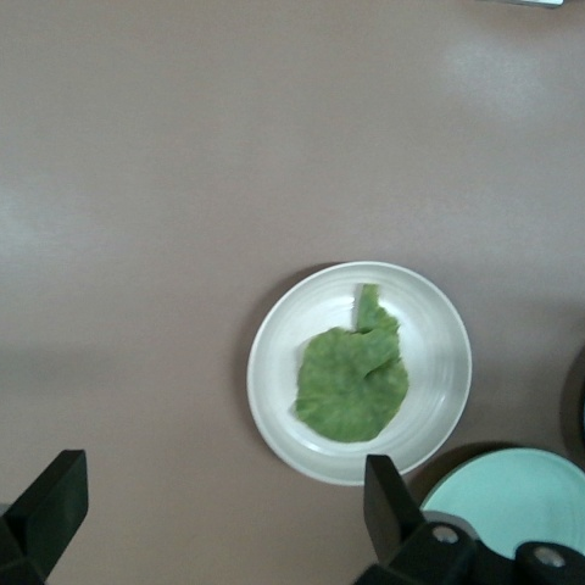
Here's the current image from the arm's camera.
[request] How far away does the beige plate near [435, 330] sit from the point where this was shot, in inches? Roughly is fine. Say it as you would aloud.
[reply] seventeen inches
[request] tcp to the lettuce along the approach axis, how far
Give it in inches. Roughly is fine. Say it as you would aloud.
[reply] ten inches
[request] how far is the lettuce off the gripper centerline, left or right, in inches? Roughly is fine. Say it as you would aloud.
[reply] four inches to the right
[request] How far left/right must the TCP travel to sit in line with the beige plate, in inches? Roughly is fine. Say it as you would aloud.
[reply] seven inches to the right
